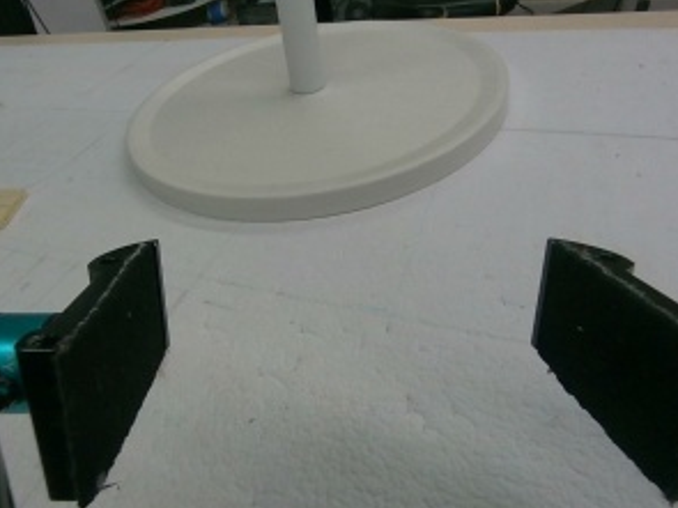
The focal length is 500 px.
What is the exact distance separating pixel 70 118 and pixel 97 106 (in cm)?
2.0

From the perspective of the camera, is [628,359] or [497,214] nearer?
[628,359]

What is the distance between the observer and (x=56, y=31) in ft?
6.957

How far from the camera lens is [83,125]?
307 mm

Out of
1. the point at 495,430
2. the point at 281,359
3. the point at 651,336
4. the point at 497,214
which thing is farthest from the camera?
the point at 497,214

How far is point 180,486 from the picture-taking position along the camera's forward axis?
12.5 centimetres

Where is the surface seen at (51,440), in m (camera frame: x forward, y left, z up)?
(0.062, 0.037, -0.024)

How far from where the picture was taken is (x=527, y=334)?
0.150 meters

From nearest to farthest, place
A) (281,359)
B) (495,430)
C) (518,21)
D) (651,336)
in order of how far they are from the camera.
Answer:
(651,336) < (495,430) < (281,359) < (518,21)

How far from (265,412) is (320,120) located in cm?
15.4

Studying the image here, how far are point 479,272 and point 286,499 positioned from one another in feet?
0.313

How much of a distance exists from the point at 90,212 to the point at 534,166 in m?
0.200

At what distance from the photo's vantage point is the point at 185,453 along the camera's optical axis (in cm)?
13.1

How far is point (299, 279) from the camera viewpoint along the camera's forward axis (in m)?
0.179

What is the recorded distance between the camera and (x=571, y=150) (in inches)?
8.75

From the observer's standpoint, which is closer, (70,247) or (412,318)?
(412,318)

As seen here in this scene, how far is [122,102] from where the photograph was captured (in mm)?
327

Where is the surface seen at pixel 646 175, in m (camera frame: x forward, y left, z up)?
(0.203, -0.119, 0.030)

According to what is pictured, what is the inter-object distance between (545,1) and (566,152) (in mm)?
2402

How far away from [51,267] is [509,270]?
0.179m

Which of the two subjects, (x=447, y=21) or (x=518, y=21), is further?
(x=447, y=21)

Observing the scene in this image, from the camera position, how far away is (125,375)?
0.258 ft

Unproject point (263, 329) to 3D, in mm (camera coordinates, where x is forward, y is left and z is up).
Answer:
(163, 25, -25)
